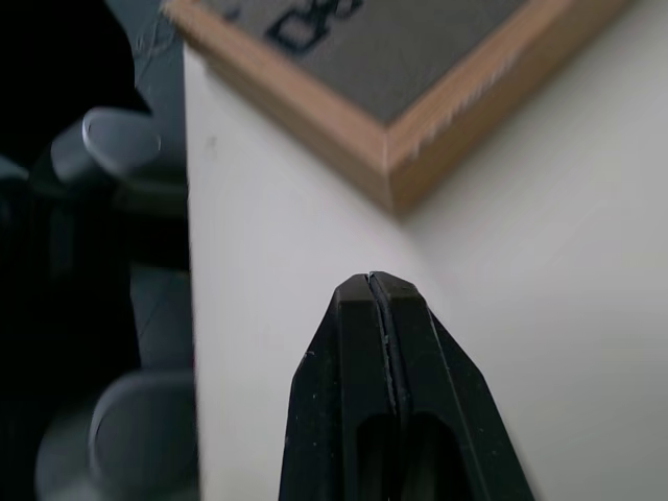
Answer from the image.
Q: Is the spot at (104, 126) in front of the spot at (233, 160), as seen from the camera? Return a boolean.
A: false
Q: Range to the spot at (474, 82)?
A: 4.3 in
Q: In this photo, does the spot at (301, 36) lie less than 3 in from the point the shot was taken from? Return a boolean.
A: false
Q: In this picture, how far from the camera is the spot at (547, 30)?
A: 4.4 in
